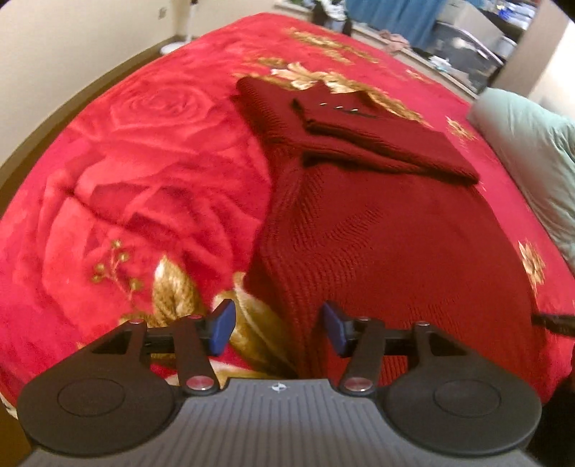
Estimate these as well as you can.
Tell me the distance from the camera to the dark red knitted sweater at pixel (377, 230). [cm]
25.0 centimeters

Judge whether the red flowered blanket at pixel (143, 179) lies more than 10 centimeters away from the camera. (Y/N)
Y

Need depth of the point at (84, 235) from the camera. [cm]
17.4 centimeters

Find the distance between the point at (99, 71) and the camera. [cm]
100.9 centimeters

